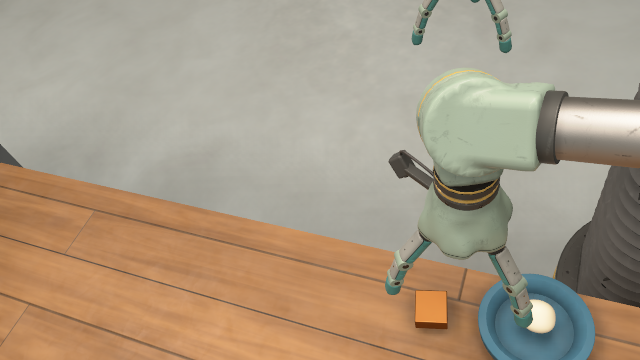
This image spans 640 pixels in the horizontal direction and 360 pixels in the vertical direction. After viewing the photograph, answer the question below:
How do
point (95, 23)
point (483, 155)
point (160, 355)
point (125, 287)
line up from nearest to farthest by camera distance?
point (483, 155) < point (160, 355) < point (125, 287) < point (95, 23)

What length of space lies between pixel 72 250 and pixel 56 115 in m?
1.825

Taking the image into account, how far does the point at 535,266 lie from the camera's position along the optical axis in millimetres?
1742

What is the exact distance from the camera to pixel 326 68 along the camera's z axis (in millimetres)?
2514

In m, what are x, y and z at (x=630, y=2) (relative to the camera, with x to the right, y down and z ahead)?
(1.359, -0.777, 2.402)

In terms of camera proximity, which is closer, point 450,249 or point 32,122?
point 450,249

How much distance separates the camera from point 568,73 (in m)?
2.216

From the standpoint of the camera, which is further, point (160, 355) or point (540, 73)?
point (540, 73)

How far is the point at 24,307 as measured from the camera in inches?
40.72

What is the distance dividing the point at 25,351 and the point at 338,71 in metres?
1.812

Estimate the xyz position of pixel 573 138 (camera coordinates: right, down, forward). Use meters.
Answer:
(0.180, -0.029, 0.389)

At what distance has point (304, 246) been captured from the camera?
1000mm

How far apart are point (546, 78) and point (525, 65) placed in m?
0.112

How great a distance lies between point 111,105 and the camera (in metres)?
2.644

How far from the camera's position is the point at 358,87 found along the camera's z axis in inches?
94.37

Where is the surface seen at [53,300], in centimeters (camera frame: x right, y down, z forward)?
(-50.1, 22.7, 103.2)

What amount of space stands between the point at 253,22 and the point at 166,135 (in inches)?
31.93

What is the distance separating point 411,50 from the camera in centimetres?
247.9

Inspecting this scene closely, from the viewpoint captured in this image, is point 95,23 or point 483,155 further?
point 95,23

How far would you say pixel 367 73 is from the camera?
2.441 metres

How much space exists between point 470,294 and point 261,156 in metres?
1.479

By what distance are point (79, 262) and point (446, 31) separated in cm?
197.1

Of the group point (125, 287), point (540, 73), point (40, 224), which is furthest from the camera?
point (540, 73)
